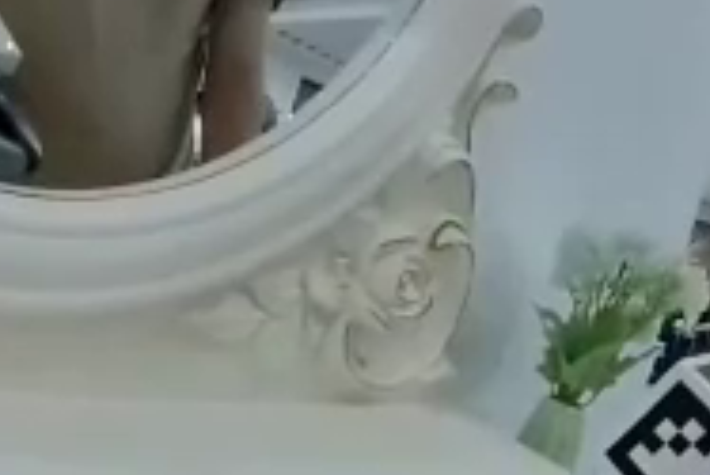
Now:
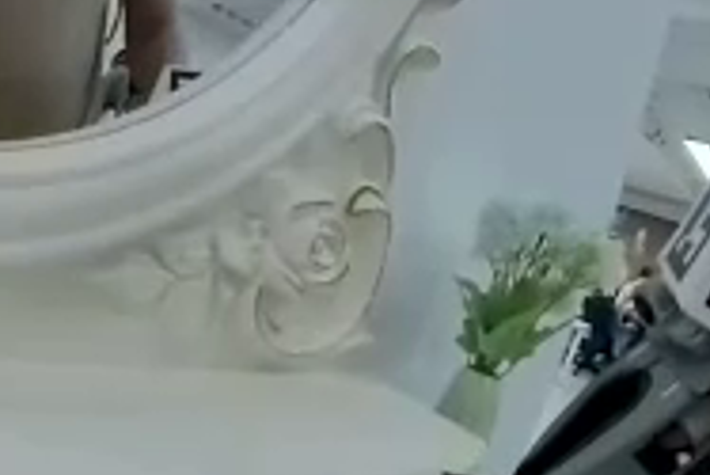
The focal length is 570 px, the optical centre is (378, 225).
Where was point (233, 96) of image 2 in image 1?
[322, 138]
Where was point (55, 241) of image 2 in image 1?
[154, 284]
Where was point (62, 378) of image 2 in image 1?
[160, 414]
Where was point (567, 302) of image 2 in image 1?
[649, 329]
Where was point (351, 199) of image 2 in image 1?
[434, 234]
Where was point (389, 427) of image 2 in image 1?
[471, 457]
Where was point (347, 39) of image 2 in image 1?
[429, 77]
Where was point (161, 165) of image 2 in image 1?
[254, 209]
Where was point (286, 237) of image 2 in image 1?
[373, 274]
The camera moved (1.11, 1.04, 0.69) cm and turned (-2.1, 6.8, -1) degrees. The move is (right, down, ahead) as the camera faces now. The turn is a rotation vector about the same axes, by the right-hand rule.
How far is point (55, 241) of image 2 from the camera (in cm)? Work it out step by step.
Same point in image 1: (154, 284)
Lens distortion: too large to triangulate
Depth: about 25.7 cm
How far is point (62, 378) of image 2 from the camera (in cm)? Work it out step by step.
Same point in image 1: (160, 414)
Lens distortion: too large to triangulate
Depth: about 27.6 cm
